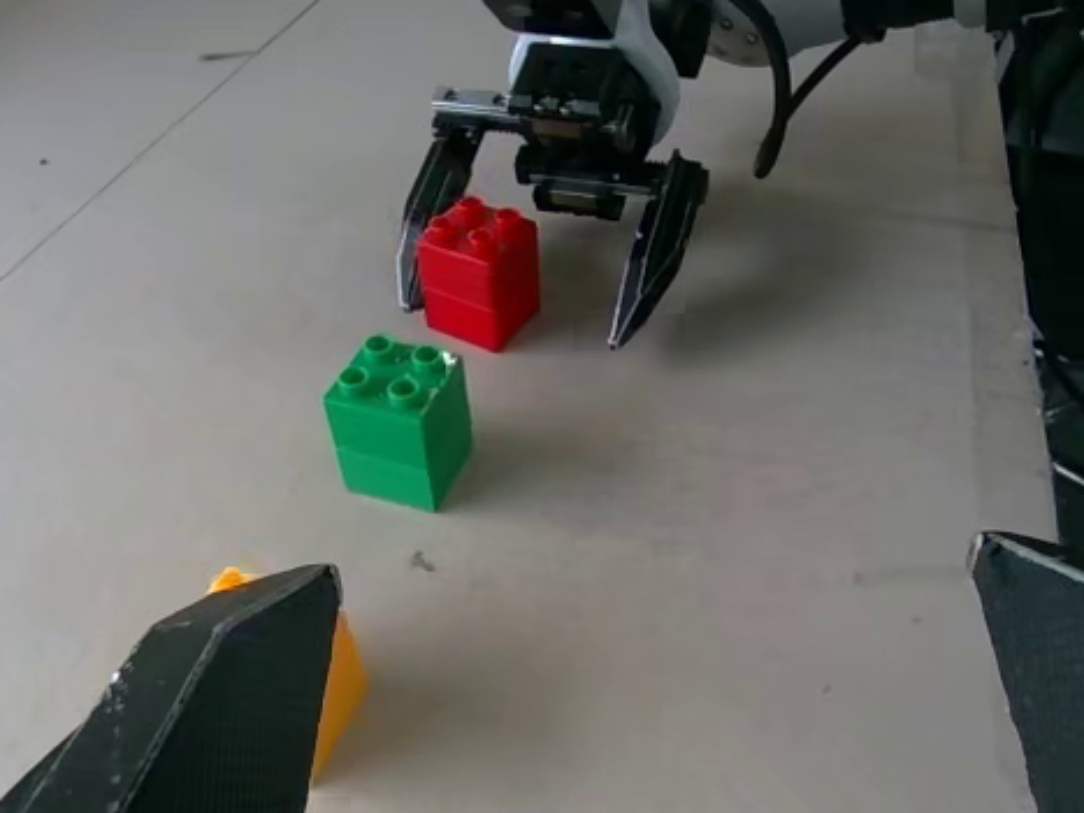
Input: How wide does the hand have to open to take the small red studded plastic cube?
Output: 0.040m.
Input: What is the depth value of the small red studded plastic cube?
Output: 0.300m.
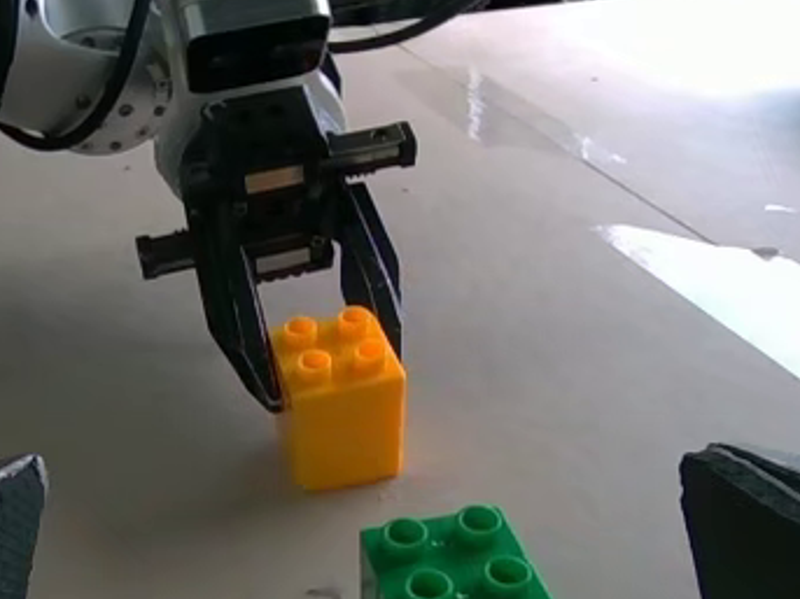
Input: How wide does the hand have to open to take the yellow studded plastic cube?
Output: 0.032m.
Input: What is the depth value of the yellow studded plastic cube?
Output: 0.253m.
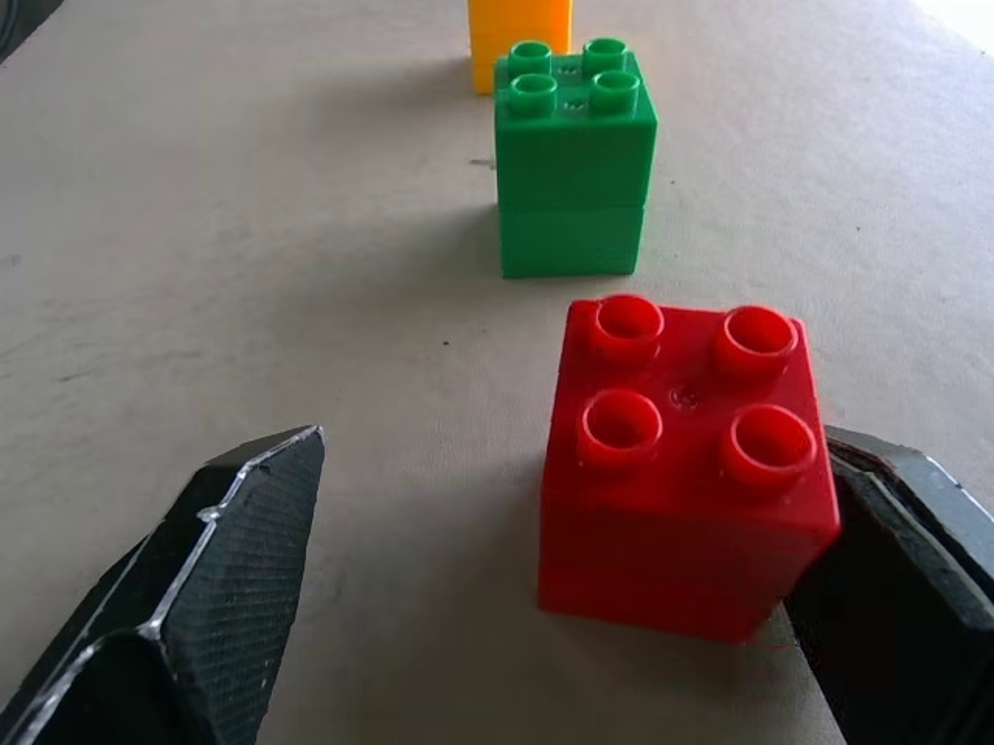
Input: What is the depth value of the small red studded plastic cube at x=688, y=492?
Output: 0.070m.
